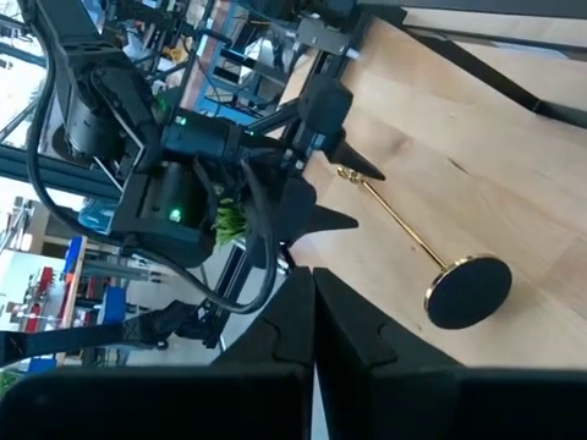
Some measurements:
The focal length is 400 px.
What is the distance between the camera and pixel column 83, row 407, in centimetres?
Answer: Maybe 3.4 centimetres.
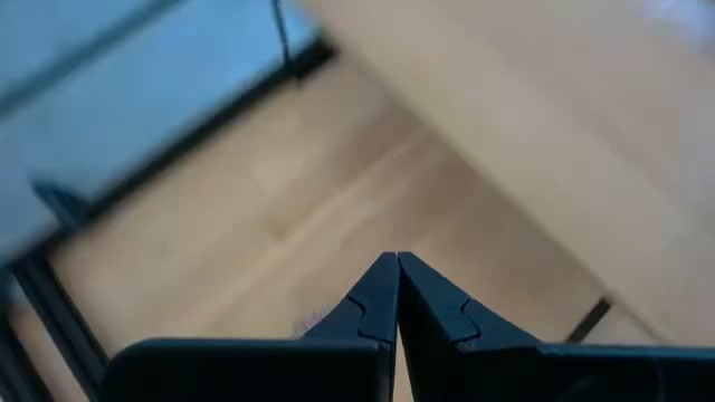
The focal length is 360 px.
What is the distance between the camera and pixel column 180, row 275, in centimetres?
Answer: Maybe 36.0 centimetres.
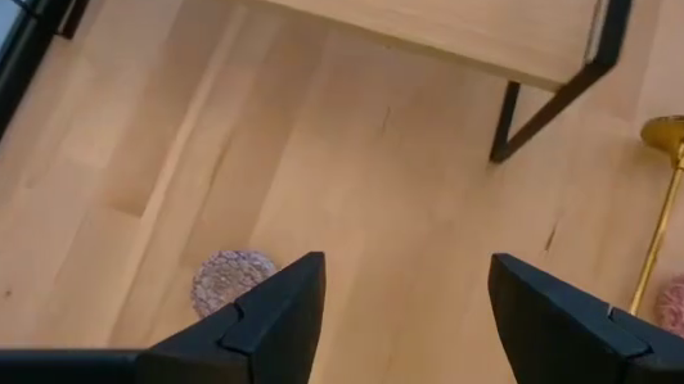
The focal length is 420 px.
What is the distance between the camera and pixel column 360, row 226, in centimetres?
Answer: Maybe 35.0 centimetres.
